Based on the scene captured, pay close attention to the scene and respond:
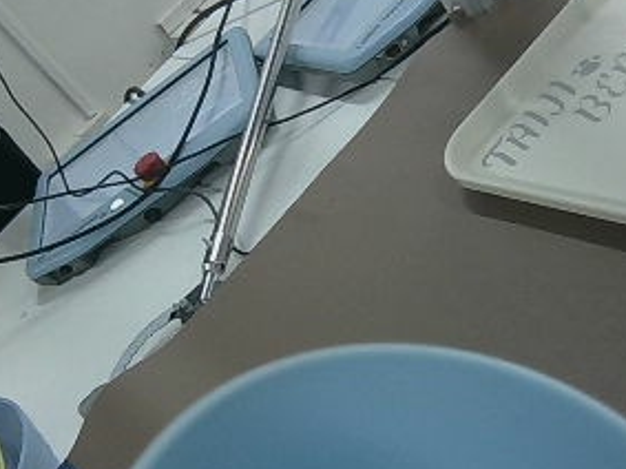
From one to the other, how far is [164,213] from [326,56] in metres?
0.21

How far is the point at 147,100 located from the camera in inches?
43.88

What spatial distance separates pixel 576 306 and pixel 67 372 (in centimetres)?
54.2

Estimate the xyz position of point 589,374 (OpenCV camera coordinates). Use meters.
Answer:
(0.105, 0.054, 0.392)

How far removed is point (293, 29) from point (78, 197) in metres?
0.28

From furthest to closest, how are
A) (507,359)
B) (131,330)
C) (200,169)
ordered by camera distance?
(200,169) > (131,330) > (507,359)

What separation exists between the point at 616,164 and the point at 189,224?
1.680 ft

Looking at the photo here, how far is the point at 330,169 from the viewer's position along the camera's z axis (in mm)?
621

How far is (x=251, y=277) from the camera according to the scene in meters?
0.59

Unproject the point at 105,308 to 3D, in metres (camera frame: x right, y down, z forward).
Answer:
(-0.182, 0.065, 0.899)

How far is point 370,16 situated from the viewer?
928mm

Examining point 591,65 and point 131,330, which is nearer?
point 591,65

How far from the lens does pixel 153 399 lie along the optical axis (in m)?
0.56

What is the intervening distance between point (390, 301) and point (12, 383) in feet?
1.70

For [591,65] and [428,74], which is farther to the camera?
[428,74]

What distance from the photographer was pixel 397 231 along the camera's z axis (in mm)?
534

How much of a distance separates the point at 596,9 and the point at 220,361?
27.8 centimetres

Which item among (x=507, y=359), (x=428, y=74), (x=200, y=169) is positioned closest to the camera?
(x=507, y=359)

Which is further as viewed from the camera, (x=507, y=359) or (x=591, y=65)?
(x=591, y=65)

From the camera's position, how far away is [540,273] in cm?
44.8

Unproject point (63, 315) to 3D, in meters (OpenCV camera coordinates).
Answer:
(-0.228, 0.074, 0.937)

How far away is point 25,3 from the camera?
2.35 metres

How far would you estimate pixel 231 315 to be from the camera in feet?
1.88
